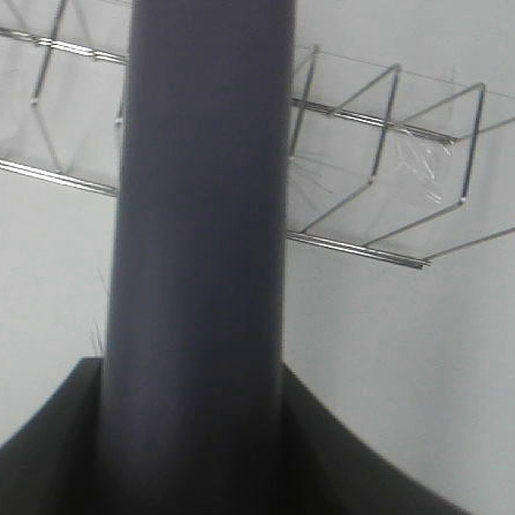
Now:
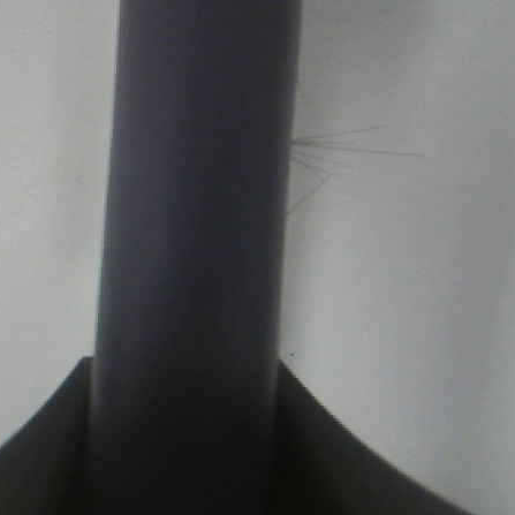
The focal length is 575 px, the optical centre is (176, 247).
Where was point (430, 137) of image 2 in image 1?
[412, 433]
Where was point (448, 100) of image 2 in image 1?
[423, 410]
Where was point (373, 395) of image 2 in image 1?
out of view
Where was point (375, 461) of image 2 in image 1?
on the gripper
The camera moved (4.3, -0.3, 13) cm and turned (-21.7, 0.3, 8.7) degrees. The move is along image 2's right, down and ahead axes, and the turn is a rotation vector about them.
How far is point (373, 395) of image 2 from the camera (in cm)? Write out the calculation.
Match in image 1: out of view, so can't triangulate
Depth: about 25.6 cm
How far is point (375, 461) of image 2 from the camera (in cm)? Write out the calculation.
Match in image 1: it moves with the camera, so can't triangulate
Depth: about 8.0 cm
